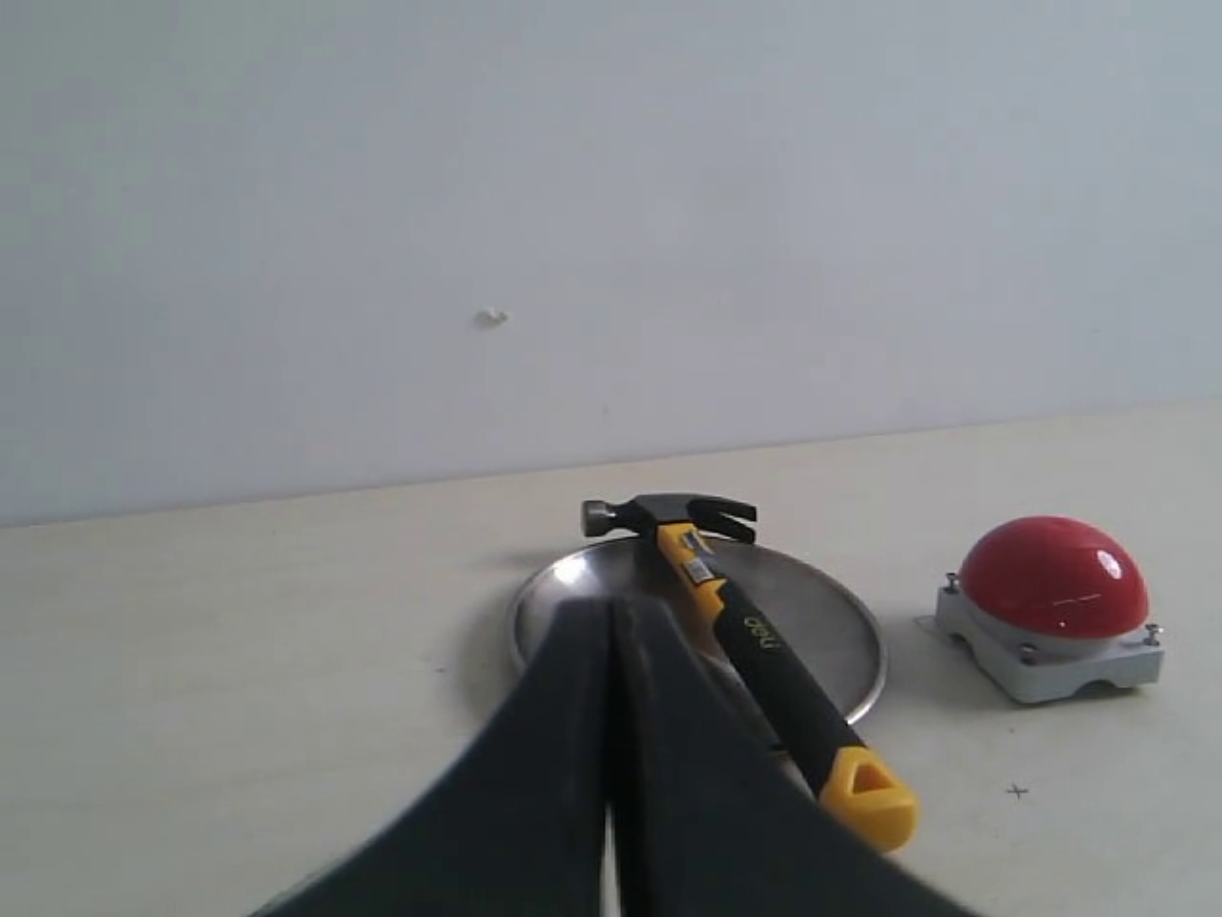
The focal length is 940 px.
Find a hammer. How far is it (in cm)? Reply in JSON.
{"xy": [846, 774], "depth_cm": 37.2}
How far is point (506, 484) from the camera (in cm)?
71.5
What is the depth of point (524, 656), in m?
0.481
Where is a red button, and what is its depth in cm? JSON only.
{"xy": [1045, 574], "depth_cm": 47.9}
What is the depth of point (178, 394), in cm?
64.2
